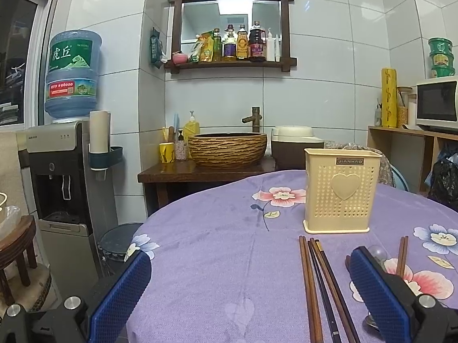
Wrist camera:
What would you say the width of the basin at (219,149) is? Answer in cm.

Something like 14.8cm.

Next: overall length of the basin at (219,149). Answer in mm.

Looks like 348mm.

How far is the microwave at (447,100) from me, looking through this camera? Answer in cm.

Its depth is about 81.5cm.

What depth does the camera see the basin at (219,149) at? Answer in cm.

I'd estimate 104.2cm.

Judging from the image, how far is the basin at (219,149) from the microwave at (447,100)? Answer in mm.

They're about 1074mm apart.

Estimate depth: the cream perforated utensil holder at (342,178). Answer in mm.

I'd say 424mm.

